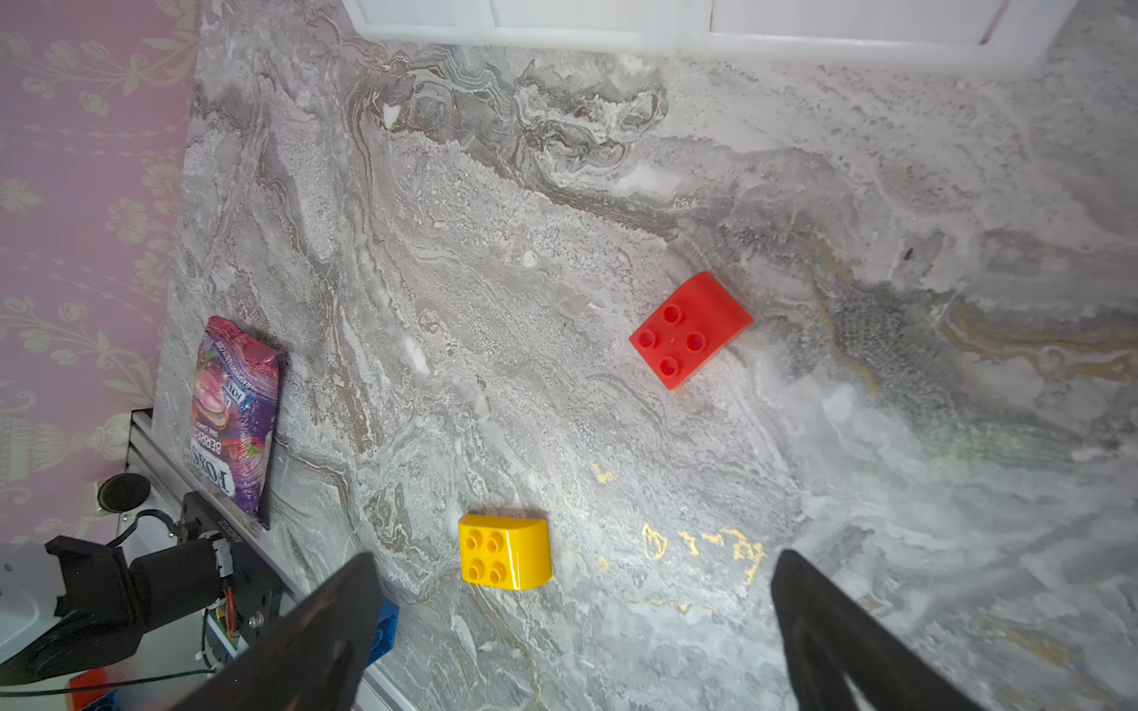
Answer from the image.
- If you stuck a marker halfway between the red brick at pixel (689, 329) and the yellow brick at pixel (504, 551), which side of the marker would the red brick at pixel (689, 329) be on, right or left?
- right
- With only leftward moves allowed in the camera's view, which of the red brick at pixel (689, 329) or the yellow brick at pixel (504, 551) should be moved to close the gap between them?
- the red brick
